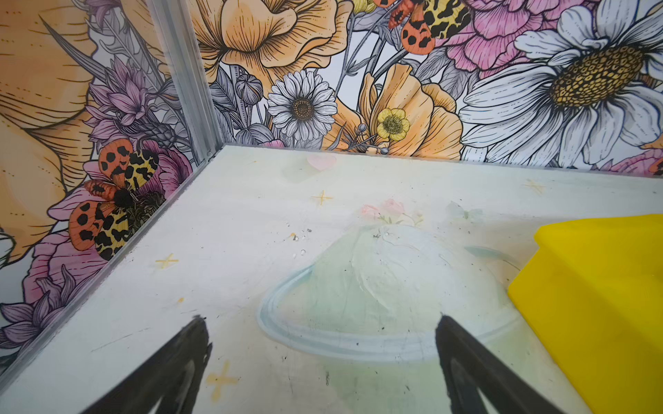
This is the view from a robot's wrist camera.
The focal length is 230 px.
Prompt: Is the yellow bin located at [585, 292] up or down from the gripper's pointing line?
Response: Down.

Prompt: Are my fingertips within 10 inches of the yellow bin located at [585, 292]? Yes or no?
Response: Yes.

